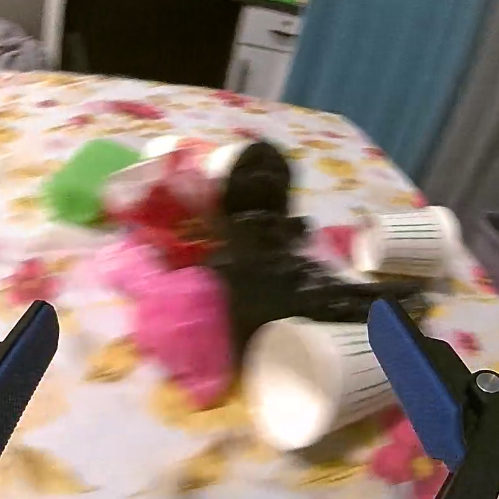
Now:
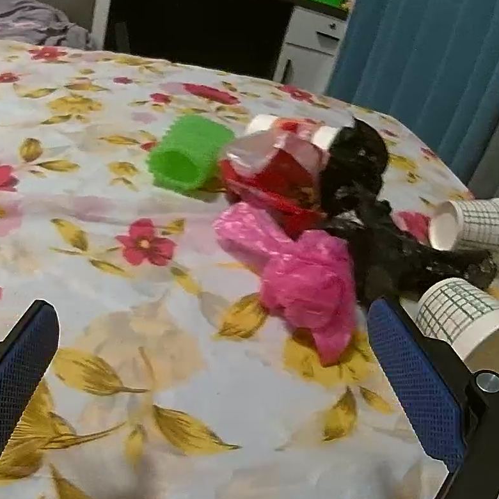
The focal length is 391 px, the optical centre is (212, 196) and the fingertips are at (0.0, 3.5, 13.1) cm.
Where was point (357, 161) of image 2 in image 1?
[255, 183]
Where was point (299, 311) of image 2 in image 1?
[168, 355]
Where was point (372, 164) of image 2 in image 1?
[273, 184]
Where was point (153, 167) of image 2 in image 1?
[52, 201]
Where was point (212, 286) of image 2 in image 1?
[88, 326]
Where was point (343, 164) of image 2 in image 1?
[244, 187]
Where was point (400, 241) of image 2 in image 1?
[294, 273]
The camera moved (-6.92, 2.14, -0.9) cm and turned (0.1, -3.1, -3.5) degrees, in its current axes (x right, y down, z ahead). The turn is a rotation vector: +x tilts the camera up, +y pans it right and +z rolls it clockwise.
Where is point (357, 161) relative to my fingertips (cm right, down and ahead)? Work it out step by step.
In image 1: (255, 183)
Lens distortion: too large to triangulate
Depth by eye ≈ 30.9 cm
Right of the camera ≈ 12.0 cm
Down from the camera ≈ -2.9 cm
From the fingertips = (right, down, depth) − fingertips = (12.0, -2.9, 30.9) − (0.0, 3.5, 13.1) = (12.0, -6.4, 17.8) cm
Would the fingertips close on that exact spot? no
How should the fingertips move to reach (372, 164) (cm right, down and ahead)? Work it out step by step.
In image 1: (273, 184)
Lens distortion: too large to triangulate
Depth by eye ≈ 31.3 cm
Right of the camera ≈ 13.6 cm
Down from the camera ≈ -2.7 cm
From the fingertips = (right, down, depth) − fingertips = (13.6, -2.7, 31.3) − (0.0, 3.5, 13.1) = (13.6, -6.2, 18.2) cm
Would the fingertips close on that exact spot? no
